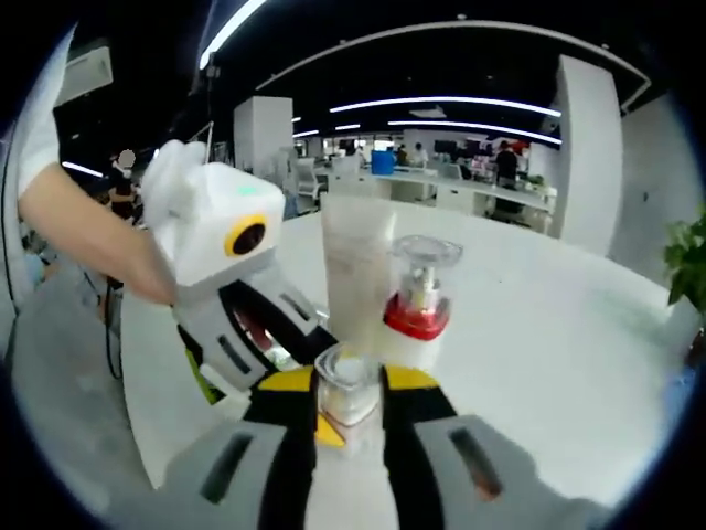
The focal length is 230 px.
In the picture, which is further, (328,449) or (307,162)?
(307,162)

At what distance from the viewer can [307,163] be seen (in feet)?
11.412

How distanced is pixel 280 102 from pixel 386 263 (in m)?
5.373

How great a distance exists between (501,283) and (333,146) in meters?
5.499

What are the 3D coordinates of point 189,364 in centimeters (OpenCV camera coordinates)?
(-20.8, 13.0, 22.3)

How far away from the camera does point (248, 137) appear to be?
3.867 metres

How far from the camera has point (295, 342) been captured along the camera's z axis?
149 millimetres

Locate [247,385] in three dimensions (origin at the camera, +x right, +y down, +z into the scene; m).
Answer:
(-0.056, 0.067, 0.105)

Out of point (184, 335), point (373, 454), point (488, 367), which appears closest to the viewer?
point (184, 335)

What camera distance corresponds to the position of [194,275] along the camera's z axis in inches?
3.85

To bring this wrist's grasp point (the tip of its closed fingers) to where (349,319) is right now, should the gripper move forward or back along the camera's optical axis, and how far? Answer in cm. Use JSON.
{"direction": "forward", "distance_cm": 4.1}

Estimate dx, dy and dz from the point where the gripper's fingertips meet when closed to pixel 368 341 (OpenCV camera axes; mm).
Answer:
(2, 3, 38)

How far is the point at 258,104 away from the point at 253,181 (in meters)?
5.129

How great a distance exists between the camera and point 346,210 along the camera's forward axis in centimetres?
14.5

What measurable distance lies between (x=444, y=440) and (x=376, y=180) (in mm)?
2852

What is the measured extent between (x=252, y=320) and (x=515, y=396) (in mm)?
276

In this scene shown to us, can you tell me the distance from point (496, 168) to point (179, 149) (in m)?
4.331

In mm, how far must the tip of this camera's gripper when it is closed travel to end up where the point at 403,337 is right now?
23

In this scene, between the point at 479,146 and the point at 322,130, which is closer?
the point at 479,146

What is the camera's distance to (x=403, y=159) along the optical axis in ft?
14.785

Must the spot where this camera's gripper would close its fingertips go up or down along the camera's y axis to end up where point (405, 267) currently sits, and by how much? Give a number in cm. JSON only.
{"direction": "up", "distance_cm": 5.3}

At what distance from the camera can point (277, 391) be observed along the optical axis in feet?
0.266

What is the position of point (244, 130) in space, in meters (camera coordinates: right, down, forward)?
(-2.222, -2.778, 3.887)

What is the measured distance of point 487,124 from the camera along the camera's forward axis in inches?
158.46

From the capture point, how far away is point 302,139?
5.067 metres

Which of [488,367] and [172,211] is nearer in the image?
[172,211]

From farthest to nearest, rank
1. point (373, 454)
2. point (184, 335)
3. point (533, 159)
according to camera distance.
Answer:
point (533, 159) → point (373, 454) → point (184, 335)
